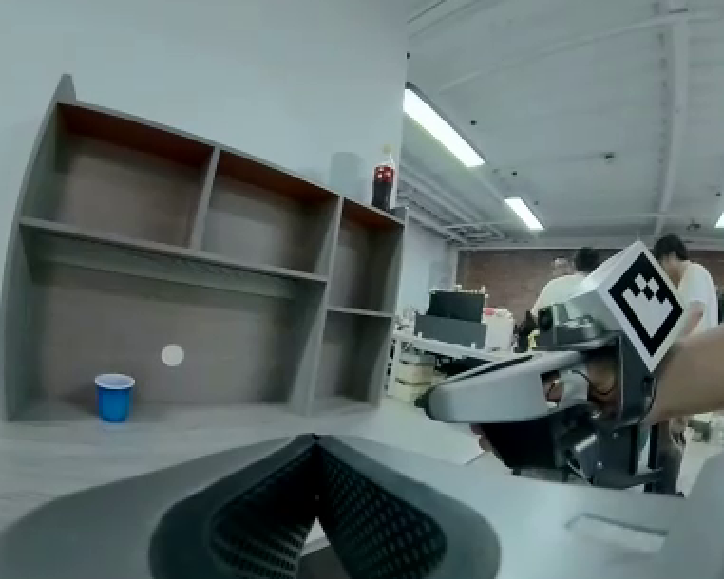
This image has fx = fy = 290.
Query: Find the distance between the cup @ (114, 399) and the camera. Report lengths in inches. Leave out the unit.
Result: 15.0
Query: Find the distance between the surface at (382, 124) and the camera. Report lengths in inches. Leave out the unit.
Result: 38.6
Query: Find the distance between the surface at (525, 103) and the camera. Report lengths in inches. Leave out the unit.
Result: 86.9
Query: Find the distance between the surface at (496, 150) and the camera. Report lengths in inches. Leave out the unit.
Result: 119.4
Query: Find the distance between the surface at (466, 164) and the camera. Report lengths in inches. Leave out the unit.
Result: 103.3
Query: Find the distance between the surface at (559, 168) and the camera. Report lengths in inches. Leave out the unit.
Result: 119.5
